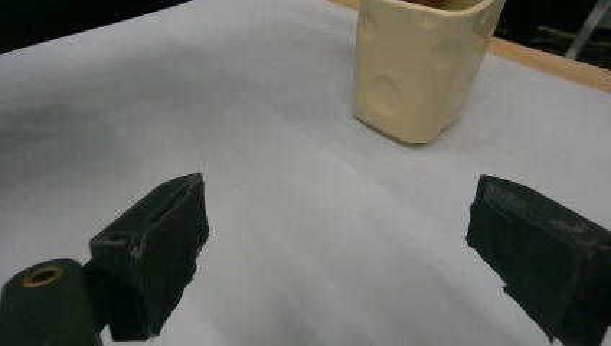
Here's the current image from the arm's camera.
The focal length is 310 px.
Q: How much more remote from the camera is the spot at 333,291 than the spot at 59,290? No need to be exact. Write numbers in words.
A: thirteen centimetres
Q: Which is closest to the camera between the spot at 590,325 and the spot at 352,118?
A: the spot at 590,325
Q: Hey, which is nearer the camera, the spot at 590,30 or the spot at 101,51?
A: the spot at 101,51
